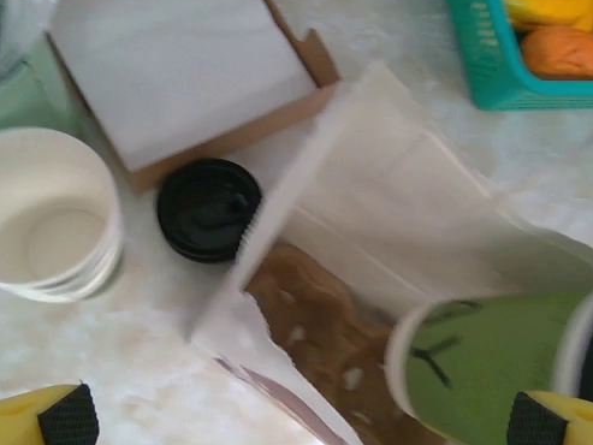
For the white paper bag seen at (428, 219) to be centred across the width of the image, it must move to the left.
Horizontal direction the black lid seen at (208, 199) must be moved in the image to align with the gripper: right.
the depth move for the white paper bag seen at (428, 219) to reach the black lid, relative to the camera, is farther
